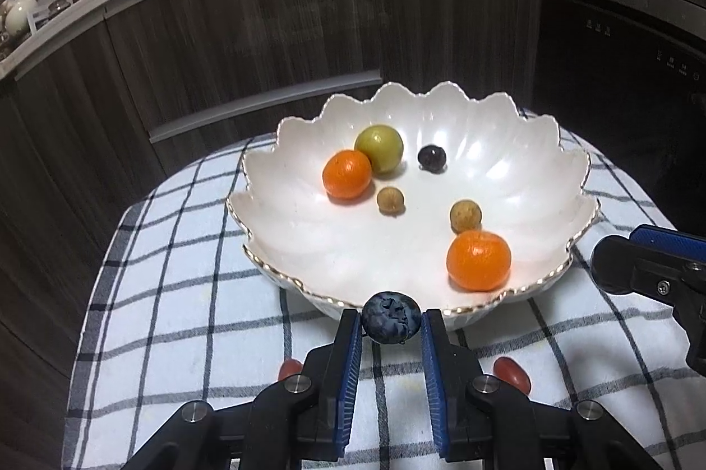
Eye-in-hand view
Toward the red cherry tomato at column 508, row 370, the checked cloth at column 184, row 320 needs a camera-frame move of 23.5 cm to the right, 1.2 cm down and 5.0 cm back.
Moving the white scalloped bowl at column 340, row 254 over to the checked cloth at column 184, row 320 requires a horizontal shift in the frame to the left.
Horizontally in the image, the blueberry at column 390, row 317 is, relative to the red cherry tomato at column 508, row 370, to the left.
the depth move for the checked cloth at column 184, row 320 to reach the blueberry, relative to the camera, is closer
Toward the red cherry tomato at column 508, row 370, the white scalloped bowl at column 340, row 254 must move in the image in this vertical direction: down.
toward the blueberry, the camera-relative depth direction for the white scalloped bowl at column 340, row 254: closer
